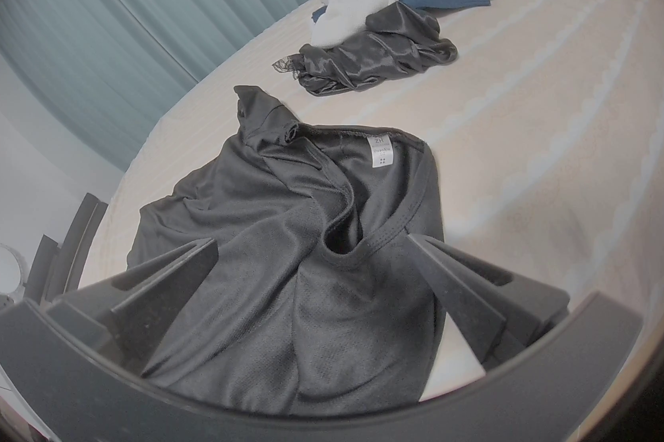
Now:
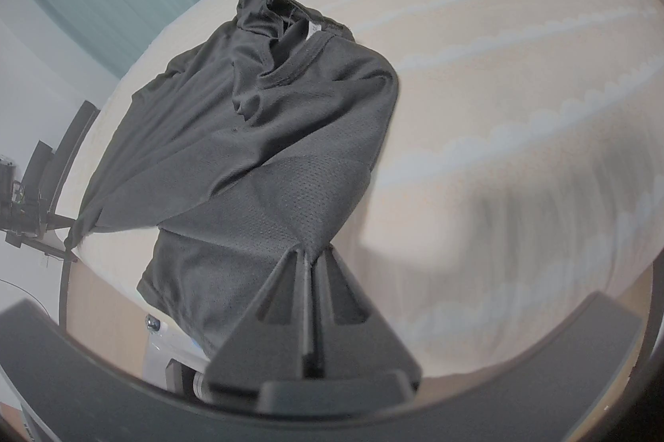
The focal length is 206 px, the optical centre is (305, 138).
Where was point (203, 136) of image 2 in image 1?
[250, 313]
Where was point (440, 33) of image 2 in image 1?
[493, 161]
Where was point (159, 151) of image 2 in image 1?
[195, 316]
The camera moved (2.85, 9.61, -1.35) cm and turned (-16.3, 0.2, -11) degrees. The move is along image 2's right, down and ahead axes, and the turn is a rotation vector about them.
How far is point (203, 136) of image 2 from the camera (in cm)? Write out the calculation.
Match in image 1: (250, 313)
Lens distortion: too large to triangulate
Estimated depth: about 19.0 cm
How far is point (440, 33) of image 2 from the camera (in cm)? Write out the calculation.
Match in image 1: (493, 161)
Lens distortion: too large to triangulate
Estimated depth: about 14.1 cm
